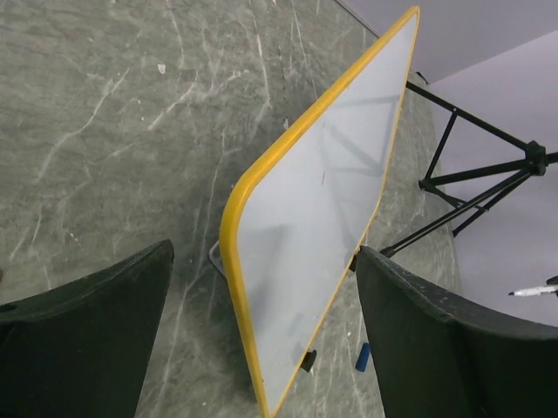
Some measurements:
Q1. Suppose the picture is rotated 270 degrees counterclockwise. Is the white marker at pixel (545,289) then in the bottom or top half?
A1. bottom

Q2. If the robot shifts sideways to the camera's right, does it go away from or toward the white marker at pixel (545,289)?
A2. toward

